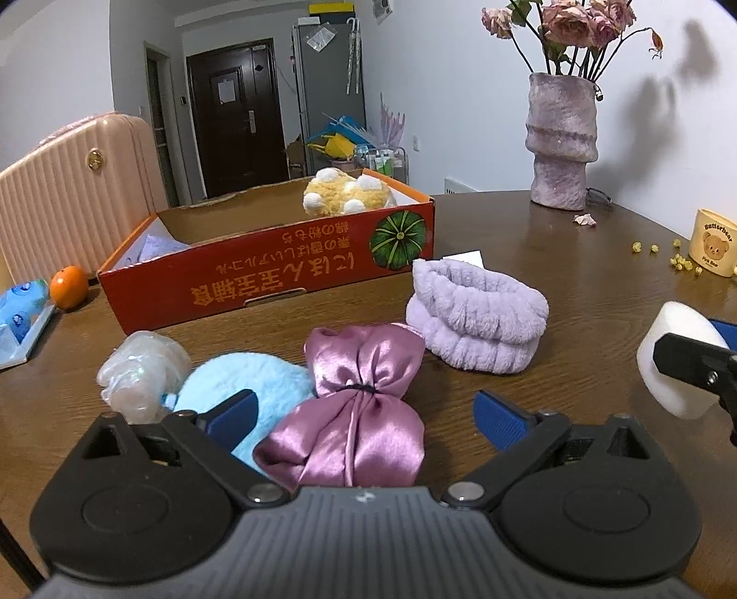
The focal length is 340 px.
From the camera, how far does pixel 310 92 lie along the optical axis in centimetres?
240.6

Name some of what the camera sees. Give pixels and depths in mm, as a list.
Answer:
- pink satin pouch [355,414]: 133 mm

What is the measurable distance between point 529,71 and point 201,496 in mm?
1094

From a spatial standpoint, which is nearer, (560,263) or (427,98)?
(560,263)

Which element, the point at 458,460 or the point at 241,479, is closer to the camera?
the point at 241,479

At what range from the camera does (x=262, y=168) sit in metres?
4.203

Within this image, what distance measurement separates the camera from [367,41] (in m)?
2.047

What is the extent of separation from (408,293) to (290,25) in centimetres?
469.8

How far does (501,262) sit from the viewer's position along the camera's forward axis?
0.344 meters

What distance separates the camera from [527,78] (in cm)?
74.9

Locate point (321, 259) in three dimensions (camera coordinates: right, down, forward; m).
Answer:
(-0.040, -0.043, 0.301)

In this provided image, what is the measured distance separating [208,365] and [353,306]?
142 mm

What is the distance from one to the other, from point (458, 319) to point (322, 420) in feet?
0.354

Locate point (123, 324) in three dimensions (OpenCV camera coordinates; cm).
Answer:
(-23.1, 1.6, 26.8)

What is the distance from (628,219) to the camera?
0.470m

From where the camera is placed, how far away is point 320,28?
210.9 cm

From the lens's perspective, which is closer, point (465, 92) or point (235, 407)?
point (235, 407)

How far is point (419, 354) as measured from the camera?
17.1cm
